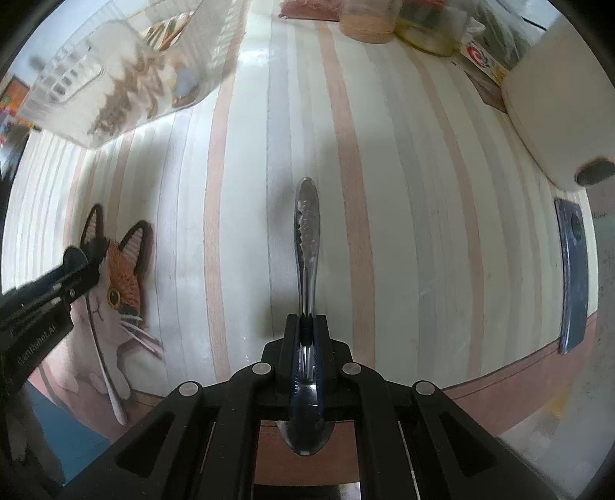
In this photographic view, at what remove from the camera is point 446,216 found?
18.6cm

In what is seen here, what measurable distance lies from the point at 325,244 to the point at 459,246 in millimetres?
124

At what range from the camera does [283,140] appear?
0.638 ft

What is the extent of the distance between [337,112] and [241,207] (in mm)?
129

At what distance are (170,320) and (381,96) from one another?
30.5 centimetres

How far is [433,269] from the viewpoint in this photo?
18.3 cm

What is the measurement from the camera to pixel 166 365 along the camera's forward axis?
0.19 m

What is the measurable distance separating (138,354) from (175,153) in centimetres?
21.2

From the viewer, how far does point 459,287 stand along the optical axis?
181 millimetres

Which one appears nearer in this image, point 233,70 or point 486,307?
point 486,307

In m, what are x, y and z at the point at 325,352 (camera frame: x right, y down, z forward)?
(0.007, 0.034, 0.084)

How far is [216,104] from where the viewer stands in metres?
0.20

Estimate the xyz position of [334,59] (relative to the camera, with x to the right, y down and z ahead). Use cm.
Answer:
(3.3, -23.2, 19.8)

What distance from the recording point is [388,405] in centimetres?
5.4

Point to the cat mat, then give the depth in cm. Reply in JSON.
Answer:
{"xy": [123, 277], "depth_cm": 19.1}

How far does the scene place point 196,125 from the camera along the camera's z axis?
0.650ft

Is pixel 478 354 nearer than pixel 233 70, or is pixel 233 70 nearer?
pixel 478 354
